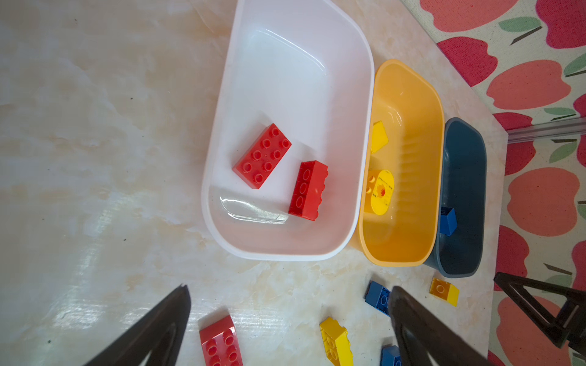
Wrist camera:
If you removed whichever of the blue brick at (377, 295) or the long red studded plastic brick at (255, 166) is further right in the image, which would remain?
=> The long red studded plastic brick.
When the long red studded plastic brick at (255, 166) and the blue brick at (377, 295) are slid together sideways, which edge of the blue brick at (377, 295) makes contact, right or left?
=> Left.
